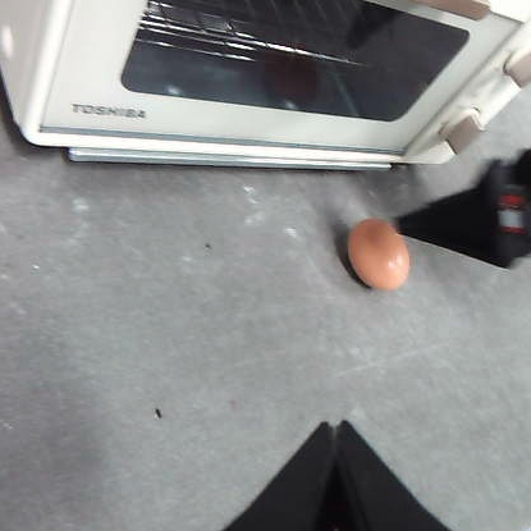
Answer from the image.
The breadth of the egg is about five centimetres.
